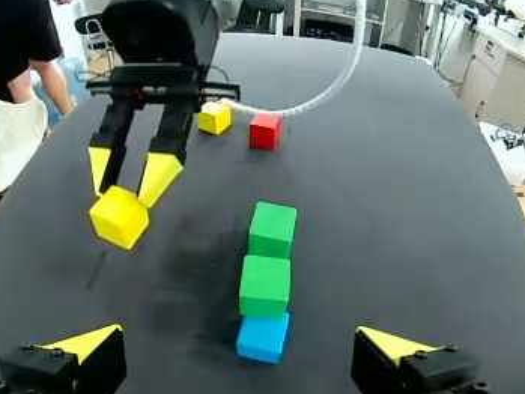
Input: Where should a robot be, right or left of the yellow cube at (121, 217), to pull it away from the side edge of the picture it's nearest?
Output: Right.
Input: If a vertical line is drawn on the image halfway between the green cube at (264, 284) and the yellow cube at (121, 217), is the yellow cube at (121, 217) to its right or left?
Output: Left.
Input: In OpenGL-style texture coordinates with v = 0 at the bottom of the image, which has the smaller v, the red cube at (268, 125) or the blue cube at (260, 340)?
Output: The blue cube.
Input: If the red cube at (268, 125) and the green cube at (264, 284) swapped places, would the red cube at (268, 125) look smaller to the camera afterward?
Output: No.
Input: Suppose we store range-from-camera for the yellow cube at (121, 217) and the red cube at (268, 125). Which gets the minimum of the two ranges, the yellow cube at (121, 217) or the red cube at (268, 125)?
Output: The yellow cube.
